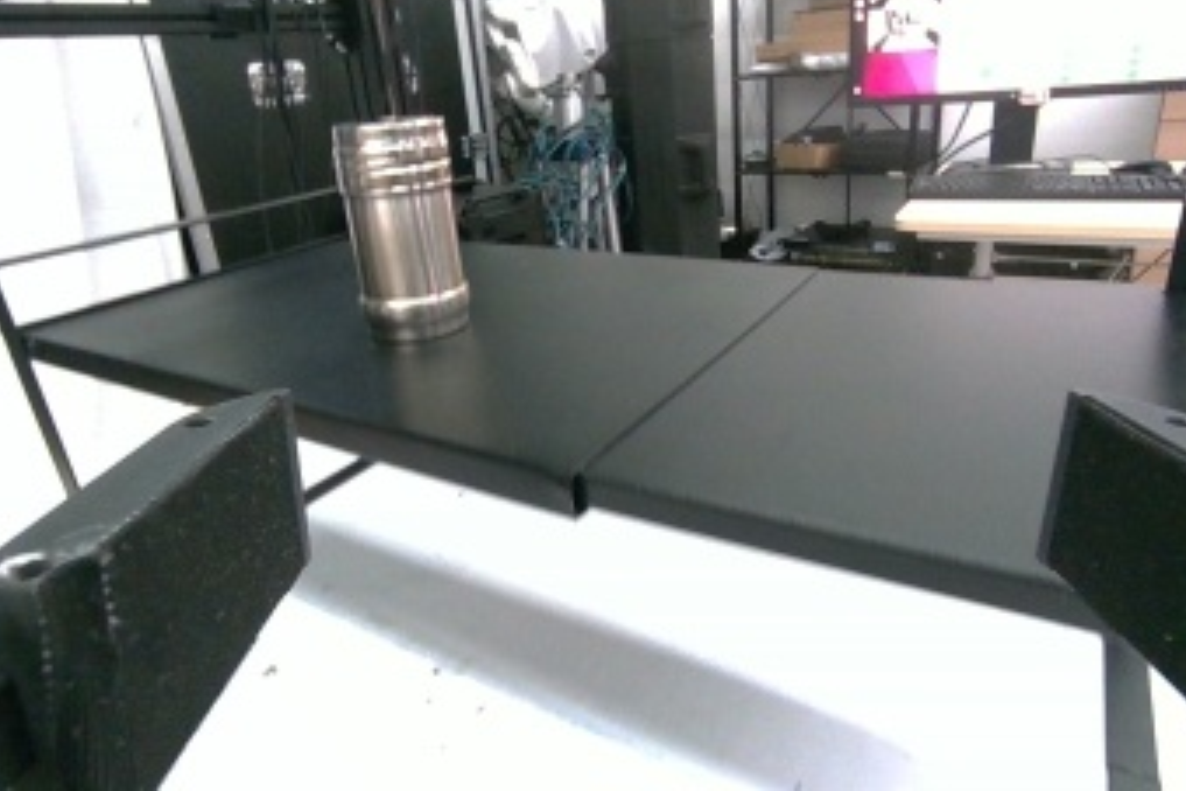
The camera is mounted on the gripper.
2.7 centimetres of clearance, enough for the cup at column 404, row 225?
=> No
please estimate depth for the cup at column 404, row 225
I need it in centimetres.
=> 27 centimetres
